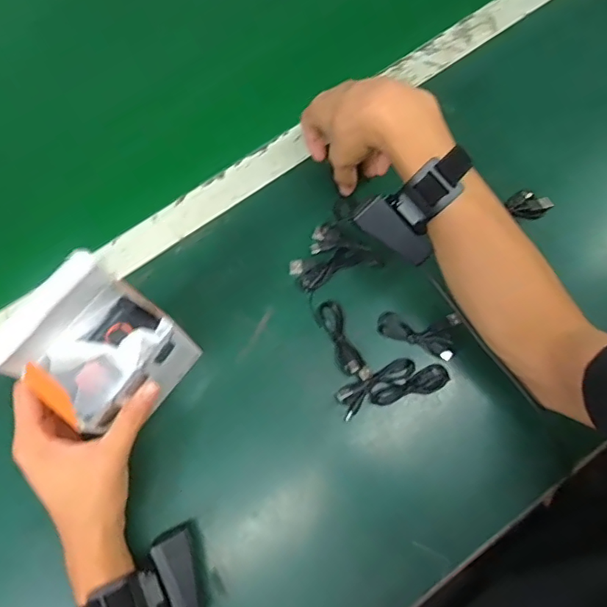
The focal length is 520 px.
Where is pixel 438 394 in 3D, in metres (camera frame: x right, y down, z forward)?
(0.123, 0.083, 0.473)

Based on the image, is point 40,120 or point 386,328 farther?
point 40,120

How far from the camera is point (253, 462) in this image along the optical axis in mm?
467

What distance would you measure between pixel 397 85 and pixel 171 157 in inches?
18.30

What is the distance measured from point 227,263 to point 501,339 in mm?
263

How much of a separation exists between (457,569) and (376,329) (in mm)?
216

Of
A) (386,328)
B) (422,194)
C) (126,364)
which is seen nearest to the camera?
(126,364)

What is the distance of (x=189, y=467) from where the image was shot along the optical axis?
45.6 cm

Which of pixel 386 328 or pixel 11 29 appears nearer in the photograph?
pixel 386 328

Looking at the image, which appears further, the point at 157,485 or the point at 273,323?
the point at 273,323

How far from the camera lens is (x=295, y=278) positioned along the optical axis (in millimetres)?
508

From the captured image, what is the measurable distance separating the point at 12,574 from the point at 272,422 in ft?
0.836

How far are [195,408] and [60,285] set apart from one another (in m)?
0.185

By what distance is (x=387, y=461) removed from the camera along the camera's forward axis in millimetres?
465

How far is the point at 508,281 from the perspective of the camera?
1.345 ft

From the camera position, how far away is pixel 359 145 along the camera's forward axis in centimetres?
42.9

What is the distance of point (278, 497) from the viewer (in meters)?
0.459

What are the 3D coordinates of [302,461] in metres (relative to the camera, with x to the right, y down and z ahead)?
(-0.001, 0.143, 0.469)

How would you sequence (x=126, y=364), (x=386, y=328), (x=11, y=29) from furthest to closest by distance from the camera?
(x=11, y=29) → (x=386, y=328) → (x=126, y=364)

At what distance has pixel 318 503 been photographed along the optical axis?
0.460m

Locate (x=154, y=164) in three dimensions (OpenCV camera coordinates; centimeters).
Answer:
(-22.3, -20.7, 77.8)

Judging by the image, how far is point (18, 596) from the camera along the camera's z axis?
0.440 m

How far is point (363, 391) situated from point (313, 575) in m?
0.161
